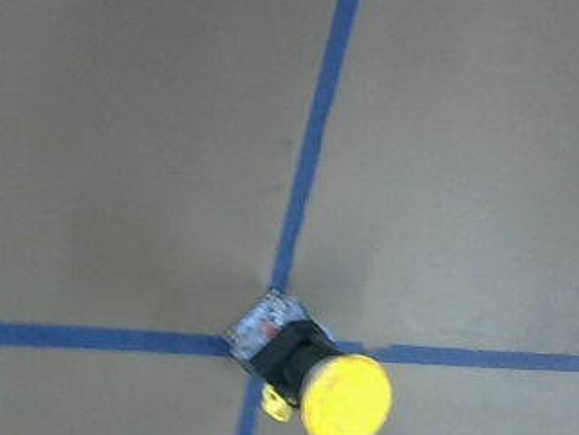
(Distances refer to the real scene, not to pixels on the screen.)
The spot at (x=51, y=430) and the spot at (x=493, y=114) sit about 25.0 cm from each other.
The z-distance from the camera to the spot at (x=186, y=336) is 36.9 cm.
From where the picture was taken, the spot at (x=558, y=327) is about 47.6 cm away.
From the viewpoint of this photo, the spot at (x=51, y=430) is 35.1 cm away.
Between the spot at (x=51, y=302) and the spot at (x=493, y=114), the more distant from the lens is the spot at (x=493, y=114).
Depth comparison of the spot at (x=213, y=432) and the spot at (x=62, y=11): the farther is the spot at (x=213, y=432).
